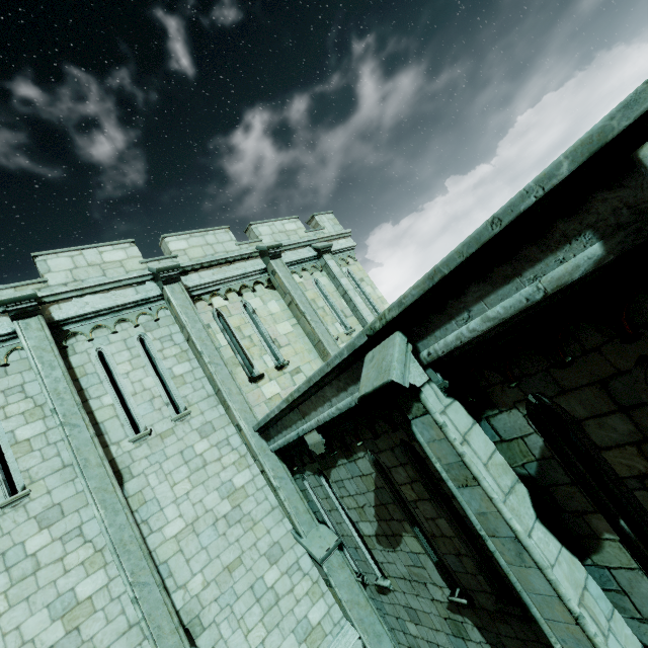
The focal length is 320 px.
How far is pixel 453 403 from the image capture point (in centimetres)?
390

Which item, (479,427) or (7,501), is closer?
(479,427)

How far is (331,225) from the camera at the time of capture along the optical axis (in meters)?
14.5

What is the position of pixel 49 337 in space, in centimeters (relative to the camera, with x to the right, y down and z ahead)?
(-611, 30, 720)

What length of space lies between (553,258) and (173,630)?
27.2ft

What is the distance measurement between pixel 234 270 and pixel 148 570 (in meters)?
8.00

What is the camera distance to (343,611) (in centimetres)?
722

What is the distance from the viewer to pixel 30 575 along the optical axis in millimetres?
5750

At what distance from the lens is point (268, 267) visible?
11523mm

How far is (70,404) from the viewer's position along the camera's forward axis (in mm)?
6816

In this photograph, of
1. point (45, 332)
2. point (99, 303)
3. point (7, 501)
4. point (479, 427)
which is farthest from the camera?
point (99, 303)

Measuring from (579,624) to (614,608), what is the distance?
0.56m

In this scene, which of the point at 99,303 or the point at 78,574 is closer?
the point at 78,574

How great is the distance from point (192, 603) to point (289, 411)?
13.7ft

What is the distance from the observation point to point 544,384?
3.23 metres

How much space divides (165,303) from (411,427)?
8045mm

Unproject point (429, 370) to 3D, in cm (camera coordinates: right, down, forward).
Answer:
(128, 56, 393)

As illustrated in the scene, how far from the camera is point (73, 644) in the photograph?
18.1 ft

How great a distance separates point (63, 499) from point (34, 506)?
0.43m

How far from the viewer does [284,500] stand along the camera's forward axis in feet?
25.4

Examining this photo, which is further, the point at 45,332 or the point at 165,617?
the point at 45,332

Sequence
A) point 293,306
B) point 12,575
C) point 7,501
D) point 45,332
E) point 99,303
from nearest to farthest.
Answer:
point 12,575 < point 7,501 < point 45,332 < point 99,303 < point 293,306

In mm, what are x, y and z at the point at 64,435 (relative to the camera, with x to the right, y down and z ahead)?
(-5207, 2243, 6496)
